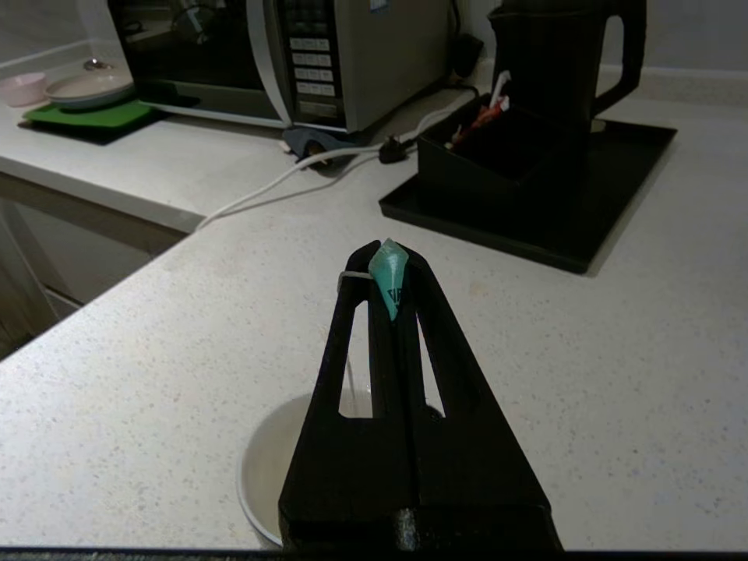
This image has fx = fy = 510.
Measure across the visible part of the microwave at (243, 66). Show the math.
Physical span ≈ 56.9 cm
Edges: (128, 66), (446, 66)
Span in the image = 446 - 128 = 318 px
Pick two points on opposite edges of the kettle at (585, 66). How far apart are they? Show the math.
Physical span ≈ 18.3 cm
Edges: (495, 66), (641, 66)
Span in the image = 641 - 495 = 146 px
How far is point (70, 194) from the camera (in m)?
0.897
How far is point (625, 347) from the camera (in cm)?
41.1
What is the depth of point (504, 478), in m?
0.073
